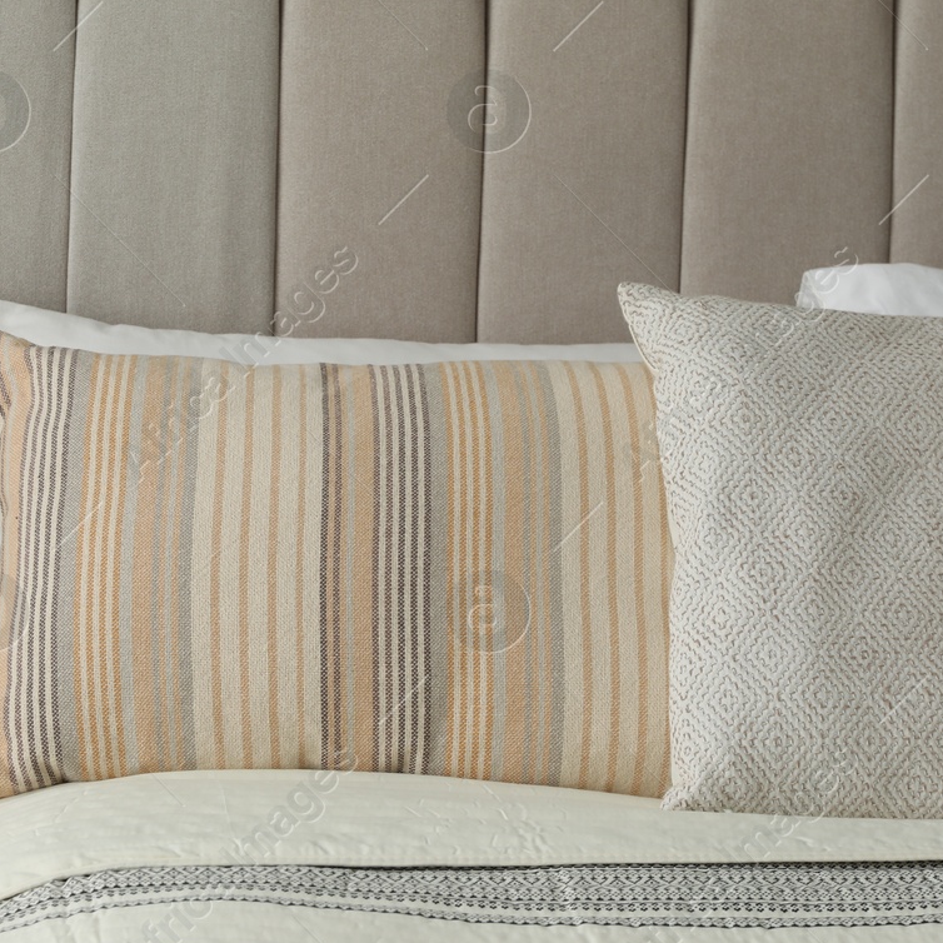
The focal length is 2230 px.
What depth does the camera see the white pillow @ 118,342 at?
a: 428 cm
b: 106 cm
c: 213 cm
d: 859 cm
c
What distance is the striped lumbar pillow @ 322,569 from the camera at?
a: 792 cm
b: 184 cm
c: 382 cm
b
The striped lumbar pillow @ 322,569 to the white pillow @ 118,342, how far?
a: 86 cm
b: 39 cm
b
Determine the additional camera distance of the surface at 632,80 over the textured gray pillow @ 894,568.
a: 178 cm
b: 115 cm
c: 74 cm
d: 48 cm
d
